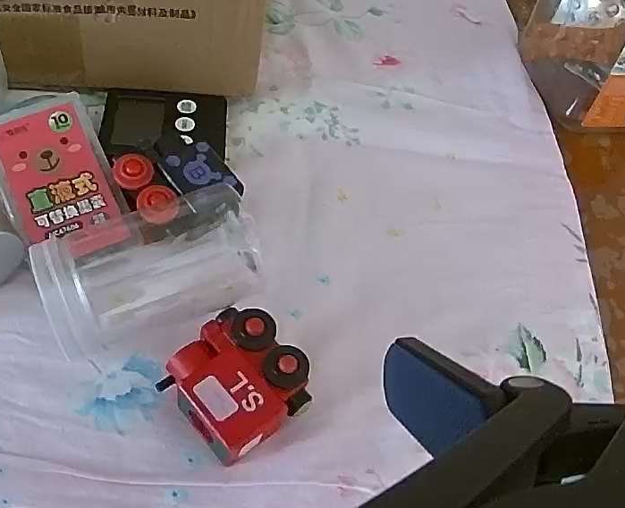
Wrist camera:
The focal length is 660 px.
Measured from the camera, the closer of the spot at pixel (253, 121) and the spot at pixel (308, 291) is the spot at pixel (308, 291).
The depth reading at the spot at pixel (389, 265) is 338 mm.
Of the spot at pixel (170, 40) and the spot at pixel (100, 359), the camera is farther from the spot at pixel (170, 40).
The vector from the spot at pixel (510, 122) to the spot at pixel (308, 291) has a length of 192 mm.
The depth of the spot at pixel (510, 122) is 417 mm.
